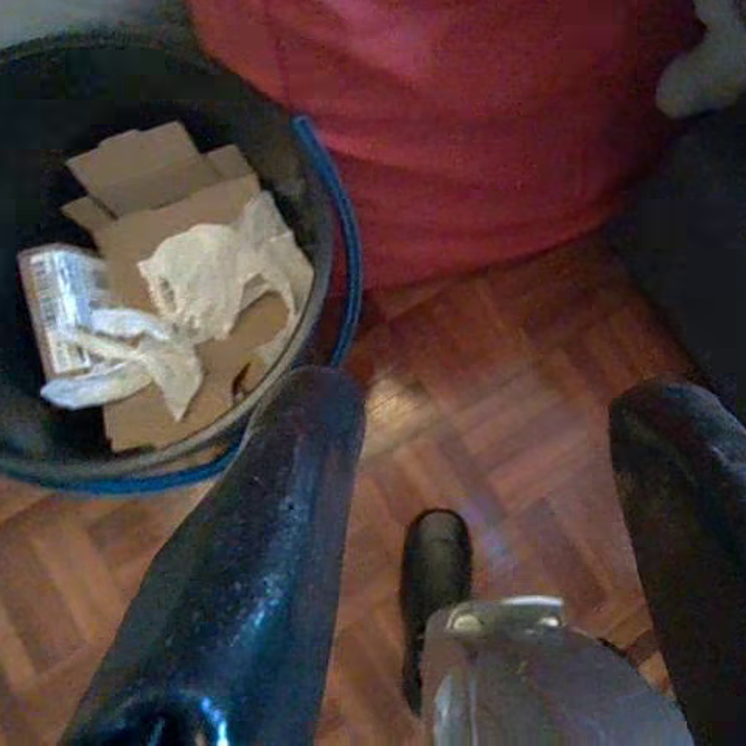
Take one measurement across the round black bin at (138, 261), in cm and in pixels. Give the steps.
Real size ≈ 29.9 cm
Endpoints: (138, 39), (138, 473)
Apparent size = 473 - 39 = 434 px
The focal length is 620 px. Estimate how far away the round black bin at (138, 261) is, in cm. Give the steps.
Depth = focal length × real size / apparent size = 620 × 29.9 / 434 = 42.7 cm
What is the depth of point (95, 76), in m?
0.44
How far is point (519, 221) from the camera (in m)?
0.62
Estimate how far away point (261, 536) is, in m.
0.06
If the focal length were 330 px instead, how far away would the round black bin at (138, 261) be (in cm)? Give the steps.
Depth = focal length × real size / apparent size = 330 × 29.9 / 434 = 22.7 cm
